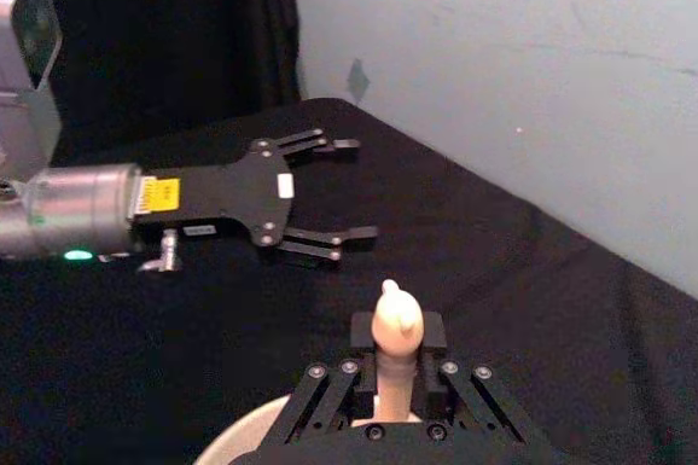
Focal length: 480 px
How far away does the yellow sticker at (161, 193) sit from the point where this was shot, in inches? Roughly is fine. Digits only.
12
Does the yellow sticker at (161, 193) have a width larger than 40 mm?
no
